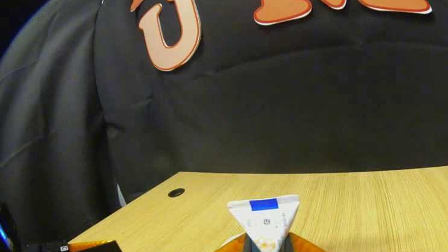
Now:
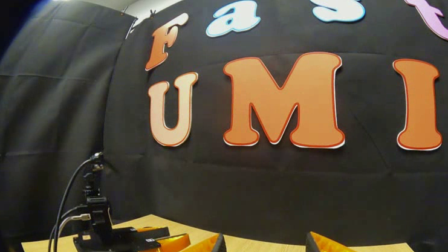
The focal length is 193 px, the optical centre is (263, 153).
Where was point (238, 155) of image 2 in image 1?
[283, 39]
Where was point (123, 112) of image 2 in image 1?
[115, 60]
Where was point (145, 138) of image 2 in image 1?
[149, 78]
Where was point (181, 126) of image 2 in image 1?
[187, 34]
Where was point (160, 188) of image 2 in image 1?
[180, 130]
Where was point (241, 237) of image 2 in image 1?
[311, 172]
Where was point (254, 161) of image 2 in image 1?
[312, 41]
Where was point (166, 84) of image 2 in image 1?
[158, 6]
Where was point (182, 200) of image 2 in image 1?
[214, 137]
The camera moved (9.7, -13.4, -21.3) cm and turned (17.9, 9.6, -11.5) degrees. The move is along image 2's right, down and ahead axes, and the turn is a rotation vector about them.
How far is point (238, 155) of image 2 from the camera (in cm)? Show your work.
Match in image 1: (283, 39)
Lens distortion: too large to triangulate
Depth ≈ 56.6 cm
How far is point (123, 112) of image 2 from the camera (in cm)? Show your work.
Match in image 1: (115, 60)
Lens distortion: too large to triangulate
Depth ≈ 71.0 cm
